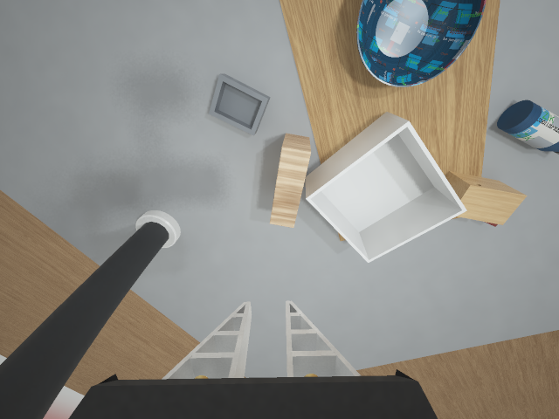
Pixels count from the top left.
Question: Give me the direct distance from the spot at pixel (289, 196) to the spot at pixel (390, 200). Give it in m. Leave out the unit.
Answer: 0.209

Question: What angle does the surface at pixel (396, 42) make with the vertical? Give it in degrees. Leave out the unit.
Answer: 90

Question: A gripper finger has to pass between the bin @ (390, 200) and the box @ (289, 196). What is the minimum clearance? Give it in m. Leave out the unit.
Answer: 0.008

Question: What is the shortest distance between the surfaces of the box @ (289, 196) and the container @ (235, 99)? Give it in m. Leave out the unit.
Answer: 0.045

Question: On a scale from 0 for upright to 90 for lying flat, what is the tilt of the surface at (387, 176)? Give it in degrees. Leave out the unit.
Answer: 90

